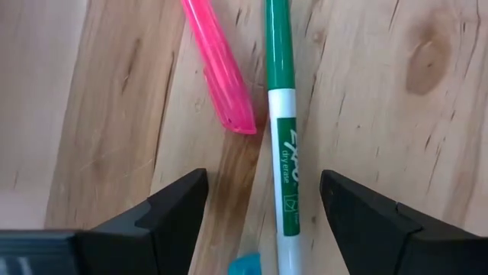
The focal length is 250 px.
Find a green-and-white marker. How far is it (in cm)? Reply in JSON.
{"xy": [282, 153], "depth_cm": 9.9}
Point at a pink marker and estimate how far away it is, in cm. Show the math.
Pixel: (221, 69)
Opposite edges: (204, 71), (235, 61)
Apparent size = sqrt((235 - 204)**2 + (71 - 61)**2) = 33 px
Actual size ~ 1.4 cm
Distance from the camera = focal length * actual size / apparent size = 250 * 1.4 / 33 = 10.6 cm
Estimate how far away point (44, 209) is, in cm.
10.9
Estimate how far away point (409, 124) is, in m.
0.111
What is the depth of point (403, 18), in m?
0.109
